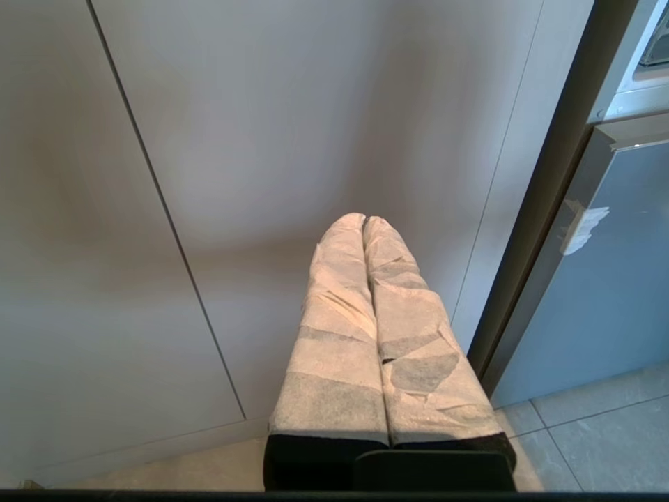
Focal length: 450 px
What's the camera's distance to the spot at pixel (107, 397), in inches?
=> approximately 31.5 in
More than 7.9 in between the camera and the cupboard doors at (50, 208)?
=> yep
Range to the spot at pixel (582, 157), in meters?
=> approximately 0.635 m
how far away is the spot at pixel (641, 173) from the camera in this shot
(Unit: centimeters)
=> approximately 61.8 cm
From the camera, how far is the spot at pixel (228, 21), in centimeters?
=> approximately 41.6 cm
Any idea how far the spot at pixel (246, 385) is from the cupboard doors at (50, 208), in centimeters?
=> approximately 53.0 cm
